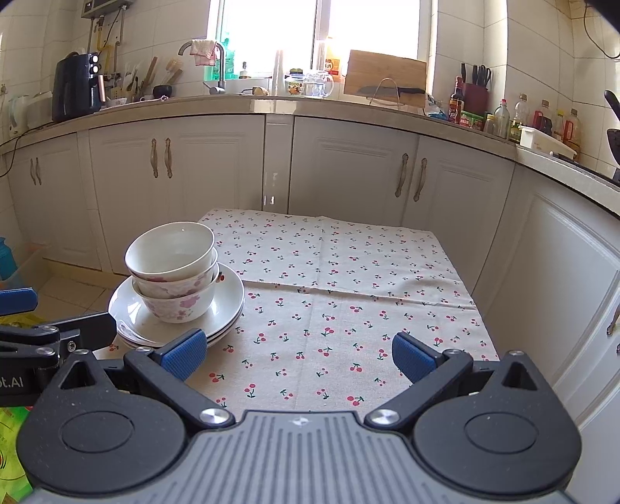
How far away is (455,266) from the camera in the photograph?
3.174 feet

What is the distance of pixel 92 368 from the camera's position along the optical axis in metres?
0.06

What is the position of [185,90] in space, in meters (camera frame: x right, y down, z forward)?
(-0.569, -0.872, 1.167)

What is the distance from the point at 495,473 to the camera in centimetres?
3.0

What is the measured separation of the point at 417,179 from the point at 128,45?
162.1 cm

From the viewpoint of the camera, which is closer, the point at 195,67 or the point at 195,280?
the point at 195,280

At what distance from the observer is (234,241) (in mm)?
565

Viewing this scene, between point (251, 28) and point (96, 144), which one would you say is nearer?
point (96, 144)

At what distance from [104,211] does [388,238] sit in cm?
111.5

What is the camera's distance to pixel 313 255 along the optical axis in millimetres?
535

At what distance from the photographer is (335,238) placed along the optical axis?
23.66 inches

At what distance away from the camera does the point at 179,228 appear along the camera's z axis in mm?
344

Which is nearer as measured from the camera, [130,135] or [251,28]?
[130,135]

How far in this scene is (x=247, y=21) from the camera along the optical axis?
1.05 metres

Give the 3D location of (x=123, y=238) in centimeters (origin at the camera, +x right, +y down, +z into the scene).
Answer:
(-76.0, -11.7, 107.1)

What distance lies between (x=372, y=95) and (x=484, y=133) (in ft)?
1.76

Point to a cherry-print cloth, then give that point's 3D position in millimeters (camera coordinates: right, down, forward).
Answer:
(348, 294), at (74, 43, 433)

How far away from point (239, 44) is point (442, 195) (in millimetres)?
1199
